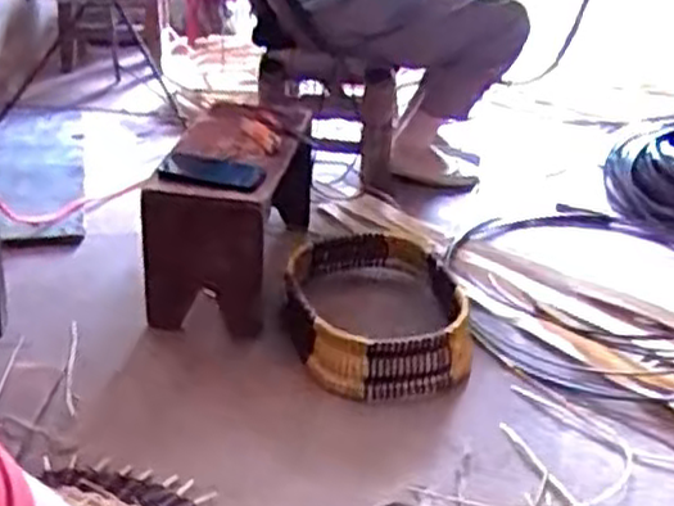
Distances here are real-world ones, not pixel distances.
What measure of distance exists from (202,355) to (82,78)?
1.437m

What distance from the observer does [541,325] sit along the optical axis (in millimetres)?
1634

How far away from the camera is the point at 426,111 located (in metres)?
2.195

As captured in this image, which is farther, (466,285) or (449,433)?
(466,285)

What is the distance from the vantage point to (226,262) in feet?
5.049

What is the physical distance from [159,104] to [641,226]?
1324 mm

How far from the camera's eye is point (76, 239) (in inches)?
74.72

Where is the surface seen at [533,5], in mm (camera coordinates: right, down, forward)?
(490, -617, 2264)

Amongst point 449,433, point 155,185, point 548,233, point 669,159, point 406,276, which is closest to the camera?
point 449,433

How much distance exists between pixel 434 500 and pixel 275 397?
379 millimetres

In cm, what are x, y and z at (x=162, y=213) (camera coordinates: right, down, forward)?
(-29.4, -6.6, 155.8)

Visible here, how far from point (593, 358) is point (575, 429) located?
0.662 feet

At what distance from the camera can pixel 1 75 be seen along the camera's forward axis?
2689 millimetres

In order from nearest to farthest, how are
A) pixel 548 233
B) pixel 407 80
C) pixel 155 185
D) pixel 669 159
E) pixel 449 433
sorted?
pixel 449 433
pixel 155 185
pixel 548 233
pixel 669 159
pixel 407 80

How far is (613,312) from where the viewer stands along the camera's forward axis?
1.653 meters

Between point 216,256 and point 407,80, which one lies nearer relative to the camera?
point 216,256

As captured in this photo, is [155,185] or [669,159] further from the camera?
[669,159]

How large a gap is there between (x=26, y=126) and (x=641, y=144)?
1.609 m

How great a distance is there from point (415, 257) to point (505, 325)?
0.211 m

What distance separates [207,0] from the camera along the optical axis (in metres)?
2.206

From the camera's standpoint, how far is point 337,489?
4.271ft

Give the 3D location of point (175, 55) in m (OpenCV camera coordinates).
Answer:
(-0.501, -0.611, 2.864)

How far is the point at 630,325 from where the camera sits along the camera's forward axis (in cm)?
163.8
